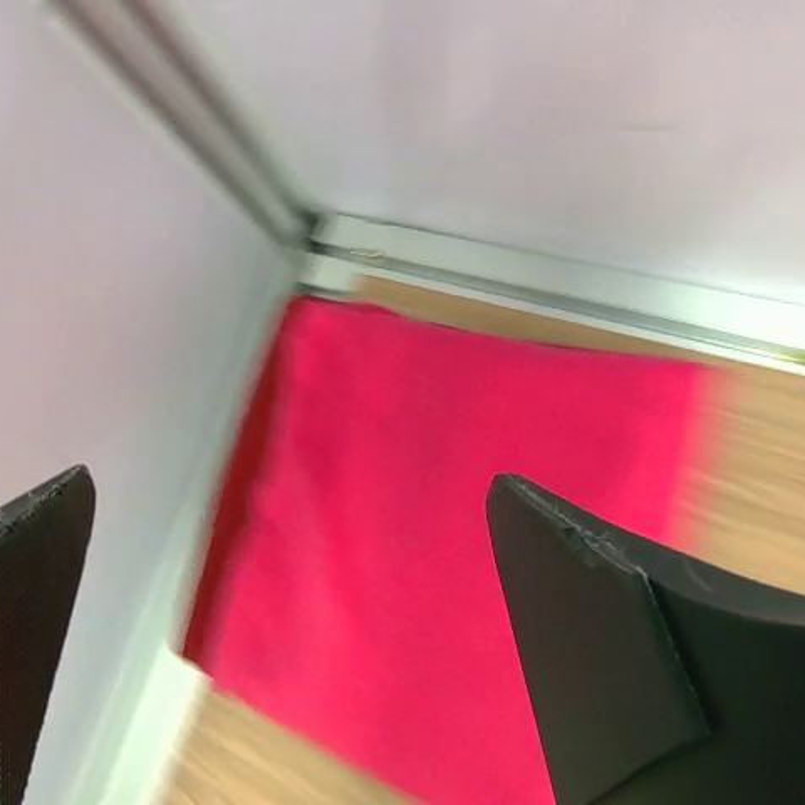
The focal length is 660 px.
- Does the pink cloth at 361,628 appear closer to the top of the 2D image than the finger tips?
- No.
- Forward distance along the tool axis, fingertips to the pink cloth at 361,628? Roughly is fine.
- Something like 5 cm.
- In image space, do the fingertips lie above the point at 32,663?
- Yes.
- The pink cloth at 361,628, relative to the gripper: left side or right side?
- Right, judging by the image.
